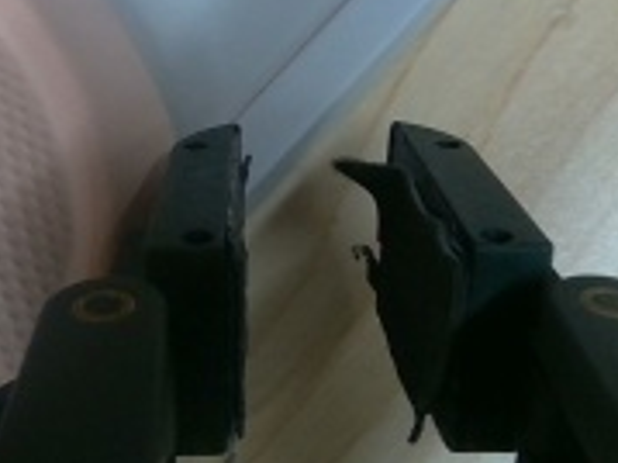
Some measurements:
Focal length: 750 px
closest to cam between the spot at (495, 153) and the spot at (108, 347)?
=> The spot at (108, 347).
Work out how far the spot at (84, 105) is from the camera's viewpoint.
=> Approximately 10.2 centimeters.
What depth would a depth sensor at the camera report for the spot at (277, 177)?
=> Approximately 12.2 centimeters.
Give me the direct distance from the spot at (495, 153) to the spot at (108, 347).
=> Approximately 7.6 centimeters.
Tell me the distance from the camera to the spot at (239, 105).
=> Approximately 12.0 centimeters.
